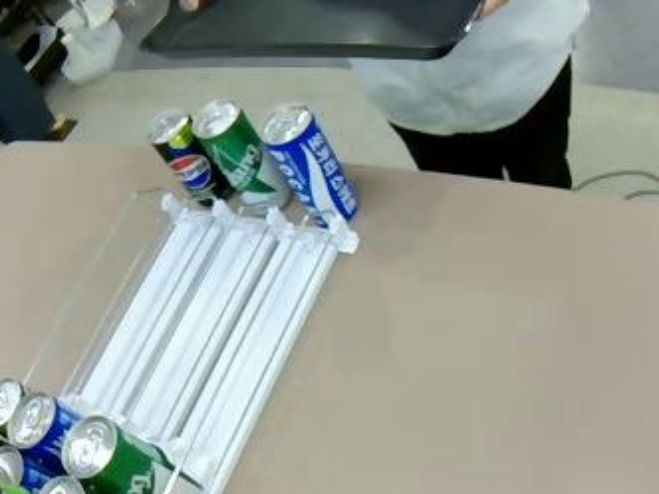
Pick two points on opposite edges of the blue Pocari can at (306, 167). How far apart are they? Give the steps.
Physical size ~ 5.1 cm
Opposite edges: (288, 178), (335, 151)
Size in the image = sqrt((335 - 288)**2 + (178 - 151)**2) = 54 px
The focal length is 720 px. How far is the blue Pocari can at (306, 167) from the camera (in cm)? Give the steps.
Distance from the camera = focal length * physical size / size in the image = 720 * 5.1 / 54 = 68.0 cm
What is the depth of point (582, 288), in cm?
59.0
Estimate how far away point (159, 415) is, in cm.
68.6
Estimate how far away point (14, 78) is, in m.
2.337
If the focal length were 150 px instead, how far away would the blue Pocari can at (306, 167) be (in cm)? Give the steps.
Distance from the camera = focal length * physical size / size in the image = 150 * 5.1 / 54 = 14.2 cm
